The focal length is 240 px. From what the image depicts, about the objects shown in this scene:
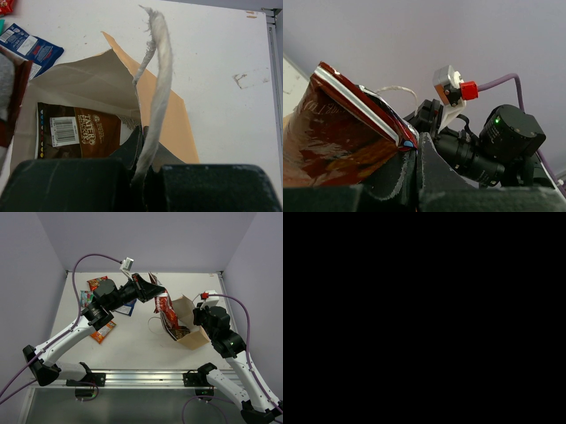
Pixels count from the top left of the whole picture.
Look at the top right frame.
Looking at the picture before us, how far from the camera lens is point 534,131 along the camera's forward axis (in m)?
0.302

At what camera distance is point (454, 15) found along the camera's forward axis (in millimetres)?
612

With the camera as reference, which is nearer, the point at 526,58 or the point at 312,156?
the point at 312,156

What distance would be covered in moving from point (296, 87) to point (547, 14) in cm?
68.9

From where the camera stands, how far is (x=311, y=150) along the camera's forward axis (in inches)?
5.15

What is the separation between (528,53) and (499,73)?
0.089 metres

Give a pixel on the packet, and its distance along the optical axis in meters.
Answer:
[330, 136], 0.124 meters

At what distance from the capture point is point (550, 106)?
0.642m

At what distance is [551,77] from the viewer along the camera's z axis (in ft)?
2.004

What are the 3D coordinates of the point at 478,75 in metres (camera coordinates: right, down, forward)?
(0.148, -0.085, 0.659)

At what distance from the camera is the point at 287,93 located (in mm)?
665

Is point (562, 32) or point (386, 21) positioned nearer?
point (562, 32)

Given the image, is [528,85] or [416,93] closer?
[528,85]

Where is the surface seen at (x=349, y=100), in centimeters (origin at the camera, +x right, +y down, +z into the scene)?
(-3.3, -0.2, 10.9)

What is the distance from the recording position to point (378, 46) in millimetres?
705

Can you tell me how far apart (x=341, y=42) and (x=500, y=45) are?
46.0cm

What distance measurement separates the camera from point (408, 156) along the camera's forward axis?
103 millimetres

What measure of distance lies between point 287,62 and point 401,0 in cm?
39.0
